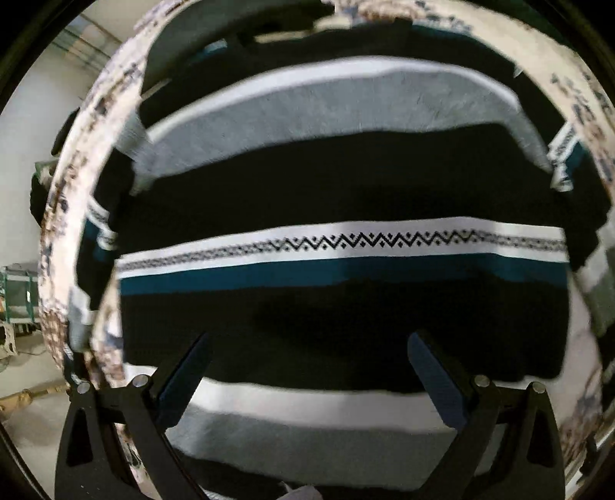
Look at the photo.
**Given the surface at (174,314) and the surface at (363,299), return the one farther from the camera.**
That's the surface at (174,314).

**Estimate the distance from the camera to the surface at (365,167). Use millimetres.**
The depth is 156 millimetres.

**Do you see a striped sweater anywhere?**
Yes.

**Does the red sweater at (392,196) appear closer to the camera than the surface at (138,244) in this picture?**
I'd need a view that shows the red sweater, and this one doesn't.

